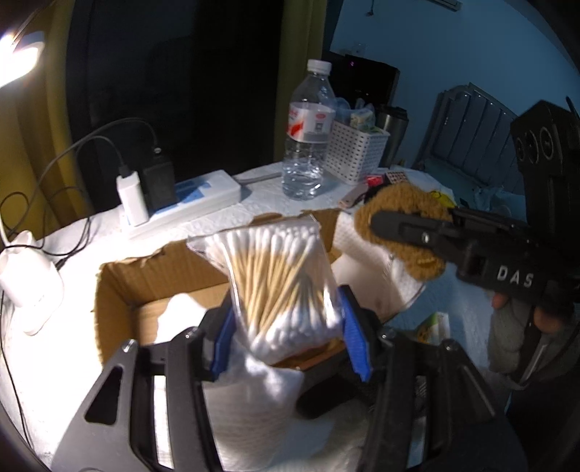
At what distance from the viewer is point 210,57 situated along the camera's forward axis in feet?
1.748

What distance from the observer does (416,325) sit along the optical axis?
21.8 centimetres

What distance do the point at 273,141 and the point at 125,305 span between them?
939 mm

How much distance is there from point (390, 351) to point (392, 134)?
0.496m

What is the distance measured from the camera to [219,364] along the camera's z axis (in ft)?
0.223

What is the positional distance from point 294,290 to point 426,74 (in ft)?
7.040

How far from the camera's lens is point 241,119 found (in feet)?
2.580

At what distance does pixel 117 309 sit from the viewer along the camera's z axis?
5.77 inches

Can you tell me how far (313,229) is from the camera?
12.2cm

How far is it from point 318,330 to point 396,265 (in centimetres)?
10.1

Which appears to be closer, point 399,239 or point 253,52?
point 399,239

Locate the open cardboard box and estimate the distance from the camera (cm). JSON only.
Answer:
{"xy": [120, 290], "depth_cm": 16.0}

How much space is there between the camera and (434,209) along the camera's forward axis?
0.125m

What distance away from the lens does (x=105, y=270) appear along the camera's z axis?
141 mm

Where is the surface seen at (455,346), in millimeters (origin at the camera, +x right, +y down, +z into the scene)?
(64, 42, 58)

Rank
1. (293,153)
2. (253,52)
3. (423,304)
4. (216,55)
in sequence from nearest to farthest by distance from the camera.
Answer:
(423,304), (293,153), (216,55), (253,52)

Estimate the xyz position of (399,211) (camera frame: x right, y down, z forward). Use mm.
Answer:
(73, -15, 131)

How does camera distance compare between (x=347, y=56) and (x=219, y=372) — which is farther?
(x=347, y=56)
